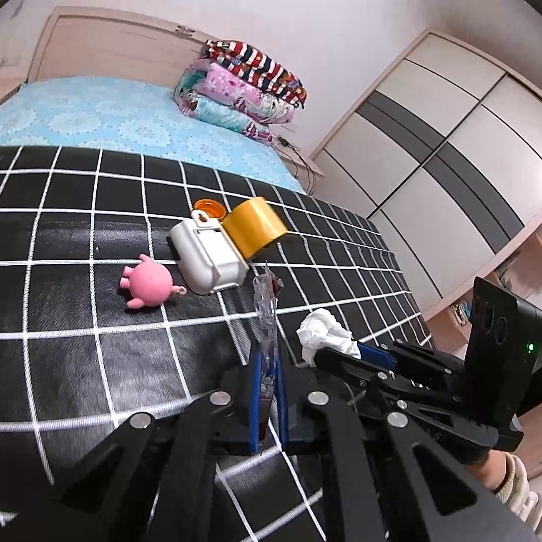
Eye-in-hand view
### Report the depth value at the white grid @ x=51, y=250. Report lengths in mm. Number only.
130

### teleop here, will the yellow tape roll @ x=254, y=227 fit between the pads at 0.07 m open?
Yes.

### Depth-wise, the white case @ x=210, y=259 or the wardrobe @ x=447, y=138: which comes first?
white case

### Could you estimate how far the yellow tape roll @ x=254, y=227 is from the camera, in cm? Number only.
21.0

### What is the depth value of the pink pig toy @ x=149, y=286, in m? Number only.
0.147

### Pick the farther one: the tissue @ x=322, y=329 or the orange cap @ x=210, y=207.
orange cap

